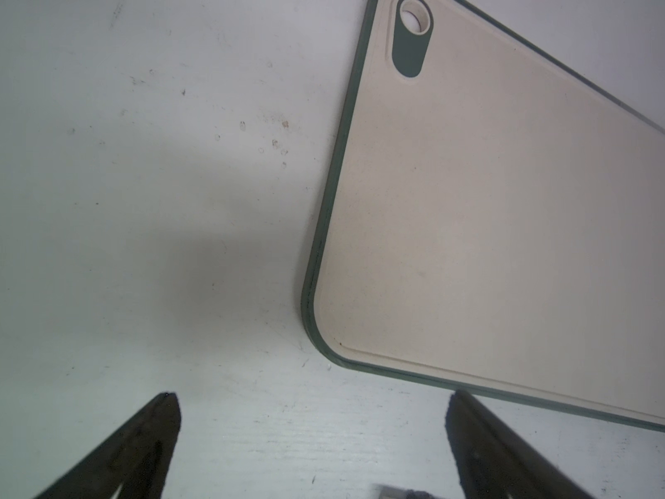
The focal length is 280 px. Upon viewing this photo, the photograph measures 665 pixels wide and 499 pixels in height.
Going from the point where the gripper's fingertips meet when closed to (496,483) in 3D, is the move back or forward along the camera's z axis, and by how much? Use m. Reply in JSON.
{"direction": "back", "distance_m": 0.018}

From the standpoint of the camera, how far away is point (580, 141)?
272 mm

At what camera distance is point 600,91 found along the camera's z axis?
29.4 centimetres

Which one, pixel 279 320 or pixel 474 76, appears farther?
pixel 474 76

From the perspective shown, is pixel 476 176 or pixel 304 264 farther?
pixel 476 176

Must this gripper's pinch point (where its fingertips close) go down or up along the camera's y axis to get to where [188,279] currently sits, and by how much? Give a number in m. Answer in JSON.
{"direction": "up", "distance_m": 0.034}

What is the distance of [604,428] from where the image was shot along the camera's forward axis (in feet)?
0.809

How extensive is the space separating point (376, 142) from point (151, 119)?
0.140 metres

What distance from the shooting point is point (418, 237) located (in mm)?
200

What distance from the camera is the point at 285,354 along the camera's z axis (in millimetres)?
166

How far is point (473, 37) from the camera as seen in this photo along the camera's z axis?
0.778ft

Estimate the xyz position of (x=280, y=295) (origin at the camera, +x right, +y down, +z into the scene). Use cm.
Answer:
(-3.2, 2.6, 16.8)

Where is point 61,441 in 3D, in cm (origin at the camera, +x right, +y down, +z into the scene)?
(-13.0, 8.6, 12.6)

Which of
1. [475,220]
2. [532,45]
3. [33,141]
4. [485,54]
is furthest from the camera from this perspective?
[532,45]

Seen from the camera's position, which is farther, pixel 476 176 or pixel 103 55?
pixel 476 176

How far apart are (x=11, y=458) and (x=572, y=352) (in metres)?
0.363

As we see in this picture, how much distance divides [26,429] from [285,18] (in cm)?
25.9

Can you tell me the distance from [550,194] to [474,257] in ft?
0.332

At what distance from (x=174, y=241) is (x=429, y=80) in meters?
0.210

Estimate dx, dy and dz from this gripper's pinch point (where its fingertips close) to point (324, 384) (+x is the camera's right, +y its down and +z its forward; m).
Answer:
(0.000, 0.028, 0.077)

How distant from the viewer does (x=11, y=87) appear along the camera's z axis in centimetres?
13.0

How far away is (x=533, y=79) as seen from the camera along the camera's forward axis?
0.258m

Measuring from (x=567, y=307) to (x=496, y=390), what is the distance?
0.098 metres

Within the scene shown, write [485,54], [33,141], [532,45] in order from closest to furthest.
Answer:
[33,141] → [485,54] → [532,45]

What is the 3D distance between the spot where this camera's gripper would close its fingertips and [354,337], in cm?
8.3

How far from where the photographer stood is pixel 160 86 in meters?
0.155

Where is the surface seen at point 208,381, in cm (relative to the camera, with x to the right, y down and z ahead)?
(-6.9, 6.8, 15.0)
